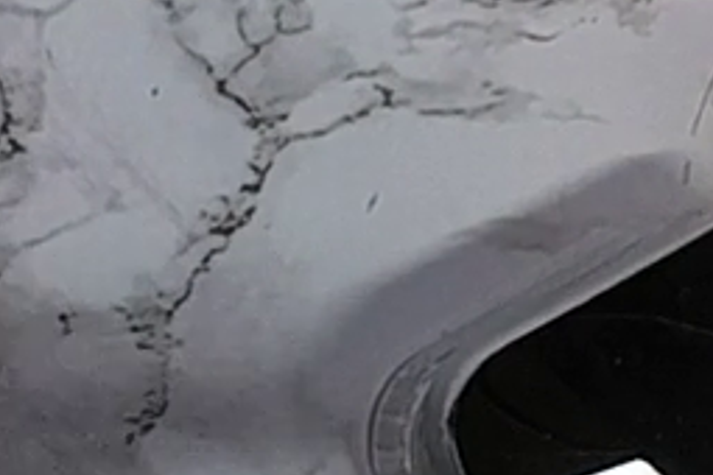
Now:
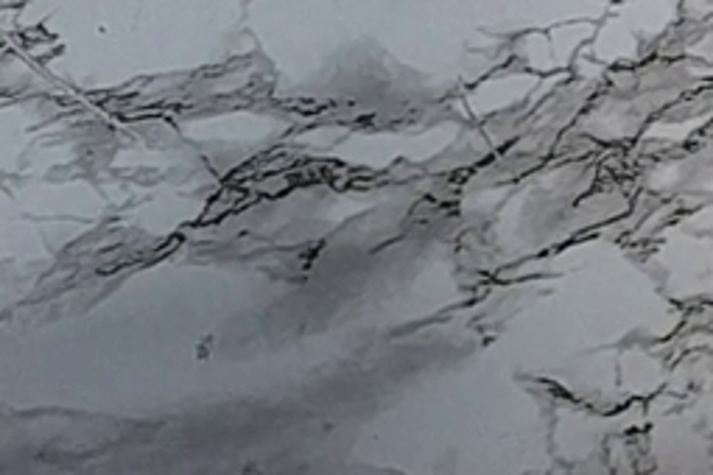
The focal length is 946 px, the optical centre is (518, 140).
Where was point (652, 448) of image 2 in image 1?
out of view
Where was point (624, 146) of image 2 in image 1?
out of view
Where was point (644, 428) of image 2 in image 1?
out of view
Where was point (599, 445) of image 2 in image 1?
out of view
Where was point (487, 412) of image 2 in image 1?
out of view
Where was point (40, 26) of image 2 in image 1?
out of view
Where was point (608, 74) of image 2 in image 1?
out of view
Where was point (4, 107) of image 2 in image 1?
out of view
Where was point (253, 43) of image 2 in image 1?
out of view
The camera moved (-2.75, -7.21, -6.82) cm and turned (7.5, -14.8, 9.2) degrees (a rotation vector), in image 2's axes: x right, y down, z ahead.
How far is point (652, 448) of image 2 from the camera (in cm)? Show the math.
Match in image 1: out of view, so can't triangulate
Depth ≈ 21.1 cm
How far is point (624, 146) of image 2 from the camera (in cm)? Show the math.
Match in image 1: out of view, so can't triangulate
Depth ≈ 24.3 cm
